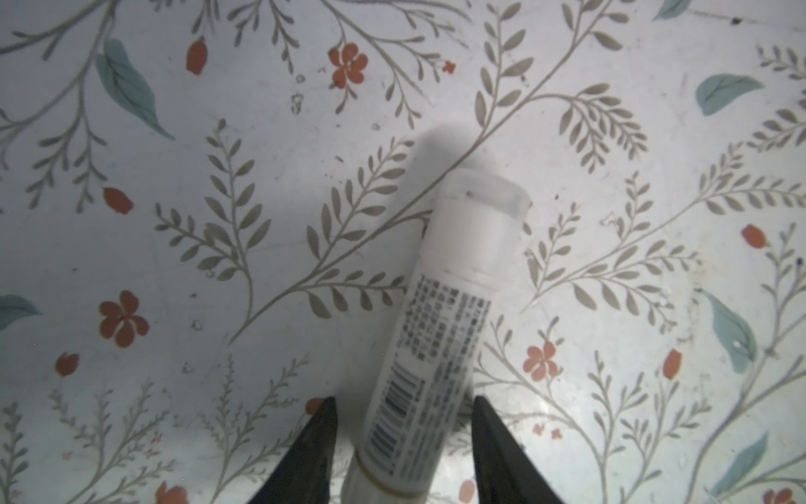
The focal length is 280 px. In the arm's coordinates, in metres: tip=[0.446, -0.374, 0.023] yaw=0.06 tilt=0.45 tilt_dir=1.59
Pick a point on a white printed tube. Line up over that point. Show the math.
White printed tube: pixel (423, 397)
Spot straight below the gripper: (400, 416)
Offset right in the image: about 0.006 m
Offset up in the image: about 0.015 m
Image right, in the arm's axes = (cos(yaw), sin(yaw)) = (cos(0.06), sin(0.06)) = (0.998, 0.060)
Image up, in the arm's axes = (-sin(yaw), cos(yaw)) = (-0.060, 0.998)
Move = offset right * image right + offset up * image up = 0.006 * (0.998, 0.060) + 0.015 * (-0.060, 0.998) = (0.005, 0.015) m
New position = tip + move = (0.446, -0.374) + (0.005, 0.015) = (0.451, -0.359) m
Distance to move = sqrt(0.005^2 + 0.015^2) = 0.016 m
Lined up before the move (within 0.02 m)? 0.016 < 0.02, so yes
